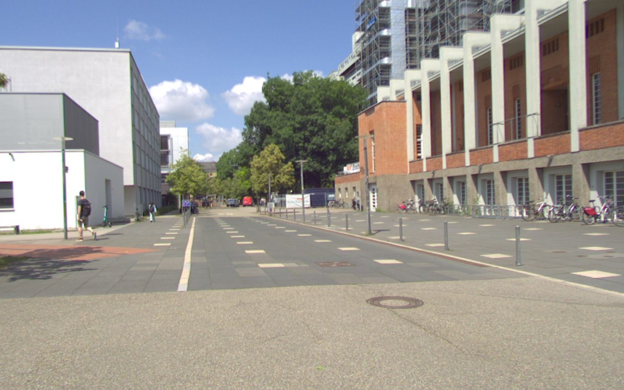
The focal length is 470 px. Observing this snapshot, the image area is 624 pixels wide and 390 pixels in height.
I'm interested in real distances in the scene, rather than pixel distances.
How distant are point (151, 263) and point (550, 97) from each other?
26.2 m

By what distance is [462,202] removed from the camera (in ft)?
111

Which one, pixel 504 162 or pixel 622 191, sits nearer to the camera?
pixel 622 191

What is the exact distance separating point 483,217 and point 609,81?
8869 millimetres

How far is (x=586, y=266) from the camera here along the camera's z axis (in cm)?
992

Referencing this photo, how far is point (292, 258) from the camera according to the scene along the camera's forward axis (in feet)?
39.7

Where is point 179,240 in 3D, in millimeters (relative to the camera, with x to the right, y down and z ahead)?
(-5124, 1722, 17941)

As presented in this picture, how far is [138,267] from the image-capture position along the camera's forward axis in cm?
1037

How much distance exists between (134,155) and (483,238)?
1529 inches

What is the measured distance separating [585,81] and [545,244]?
12.4 m

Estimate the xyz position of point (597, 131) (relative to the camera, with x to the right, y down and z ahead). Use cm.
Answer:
(1242, -267, 2176)

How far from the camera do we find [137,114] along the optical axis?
50.4 m

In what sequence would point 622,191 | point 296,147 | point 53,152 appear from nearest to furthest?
1. point 622,191
2. point 53,152
3. point 296,147

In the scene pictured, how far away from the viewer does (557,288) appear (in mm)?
7970

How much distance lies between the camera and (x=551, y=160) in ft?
79.4

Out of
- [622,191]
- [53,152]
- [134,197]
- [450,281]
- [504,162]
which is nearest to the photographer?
[450,281]

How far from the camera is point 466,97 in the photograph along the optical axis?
103 ft

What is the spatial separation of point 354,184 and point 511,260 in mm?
44717

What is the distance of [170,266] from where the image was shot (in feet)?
34.7

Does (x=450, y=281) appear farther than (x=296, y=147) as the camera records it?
No

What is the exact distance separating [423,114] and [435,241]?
22.7m

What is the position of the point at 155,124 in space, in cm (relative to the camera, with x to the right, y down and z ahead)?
(-2489, -1079, 7372)

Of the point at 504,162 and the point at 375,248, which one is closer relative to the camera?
the point at 375,248
